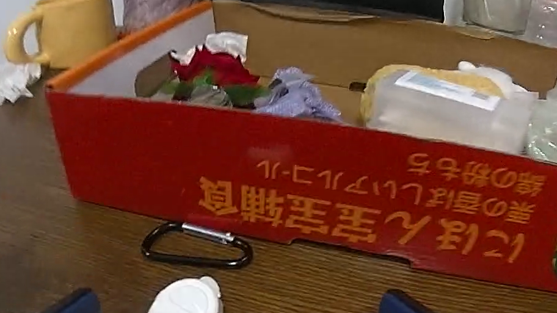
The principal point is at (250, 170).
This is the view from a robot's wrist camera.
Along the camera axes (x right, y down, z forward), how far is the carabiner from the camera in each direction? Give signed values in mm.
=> (-40, 23, 233)
